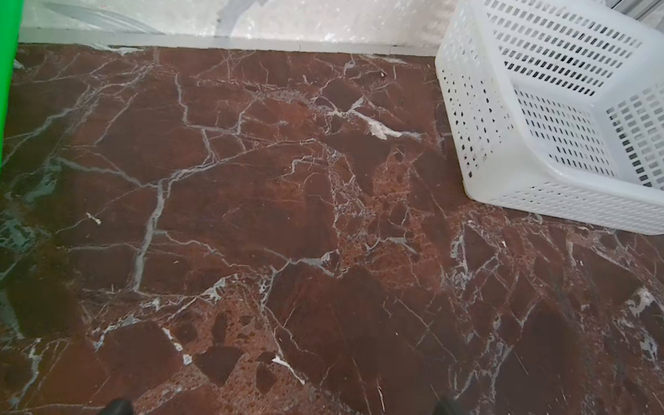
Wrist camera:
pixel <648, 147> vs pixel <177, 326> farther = Pixel <648, 147>.
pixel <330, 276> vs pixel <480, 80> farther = Pixel <480, 80>.
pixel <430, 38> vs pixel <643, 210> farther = Pixel <430, 38>.
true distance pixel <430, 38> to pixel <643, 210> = 11.8 inches.
